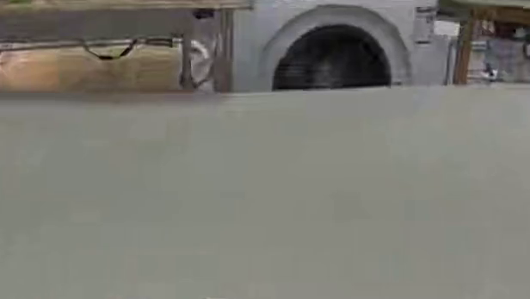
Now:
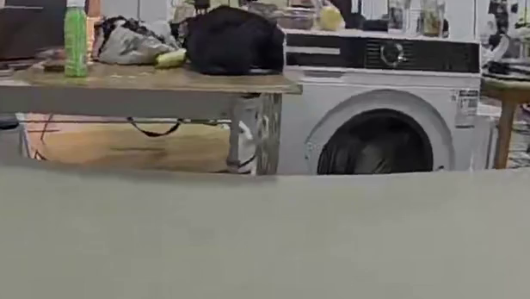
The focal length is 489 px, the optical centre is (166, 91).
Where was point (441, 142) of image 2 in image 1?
[398, 58]
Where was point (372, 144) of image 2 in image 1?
[329, 60]
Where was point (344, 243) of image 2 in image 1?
[296, 160]
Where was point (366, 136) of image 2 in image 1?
[321, 52]
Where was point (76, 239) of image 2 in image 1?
[21, 168]
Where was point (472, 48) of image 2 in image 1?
out of view
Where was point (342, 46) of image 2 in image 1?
out of view
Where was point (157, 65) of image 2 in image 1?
out of view
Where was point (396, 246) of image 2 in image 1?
[350, 162]
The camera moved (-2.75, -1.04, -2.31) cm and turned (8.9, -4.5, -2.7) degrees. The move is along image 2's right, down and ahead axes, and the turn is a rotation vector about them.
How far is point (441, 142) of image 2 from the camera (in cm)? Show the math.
Same point in image 1: (398, 58)
Lens distortion: too large to triangulate
Depth ≈ 123.3 cm
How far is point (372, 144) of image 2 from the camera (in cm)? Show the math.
Same point in image 1: (329, 60)
Lens distortion: too large to triangulate
Depth ≈ 131.2 cm
